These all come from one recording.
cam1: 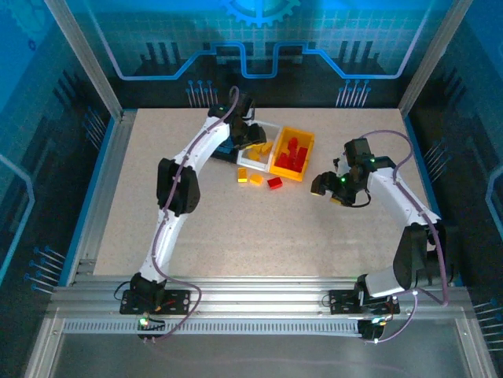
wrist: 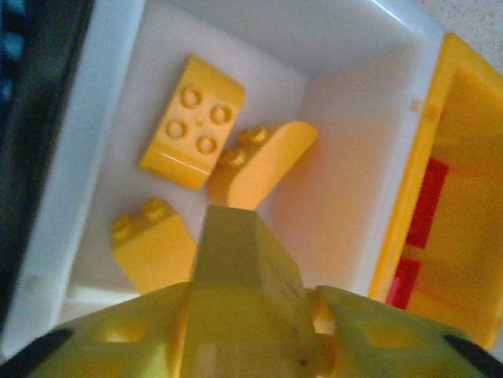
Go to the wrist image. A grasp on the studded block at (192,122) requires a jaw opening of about 0.031m.
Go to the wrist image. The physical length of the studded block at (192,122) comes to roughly 0.058m.
